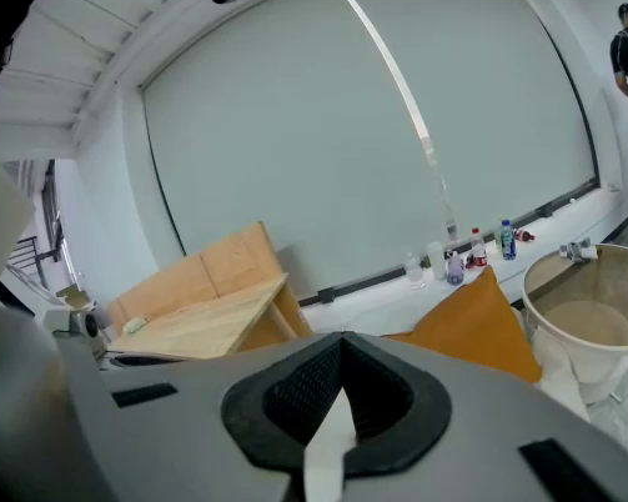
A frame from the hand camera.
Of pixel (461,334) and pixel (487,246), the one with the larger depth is pixel (487,246).
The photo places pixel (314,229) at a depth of 105.3 centimetres.
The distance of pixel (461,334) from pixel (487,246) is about 87.7 centimetres.
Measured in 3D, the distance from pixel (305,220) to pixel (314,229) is 6.9 centimetres.
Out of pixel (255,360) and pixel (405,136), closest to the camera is pixel (255,360).
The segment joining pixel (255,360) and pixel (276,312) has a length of 80.1 centimetres.
